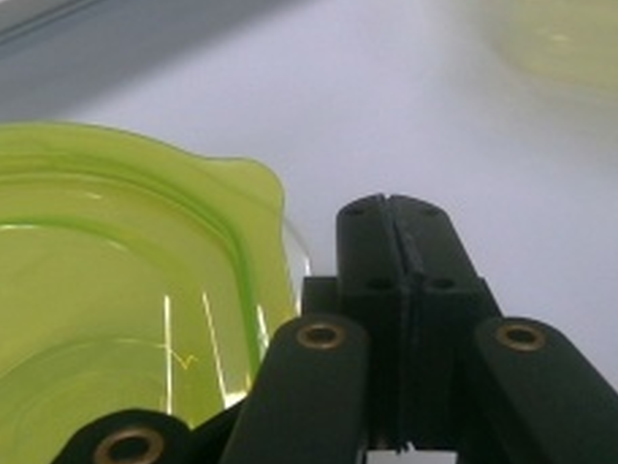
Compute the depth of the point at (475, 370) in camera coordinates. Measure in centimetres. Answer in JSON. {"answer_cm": 7.4}
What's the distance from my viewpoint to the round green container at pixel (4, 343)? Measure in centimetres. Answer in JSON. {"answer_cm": 14.8}
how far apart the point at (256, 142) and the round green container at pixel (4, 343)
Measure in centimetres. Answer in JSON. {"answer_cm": 9.2}
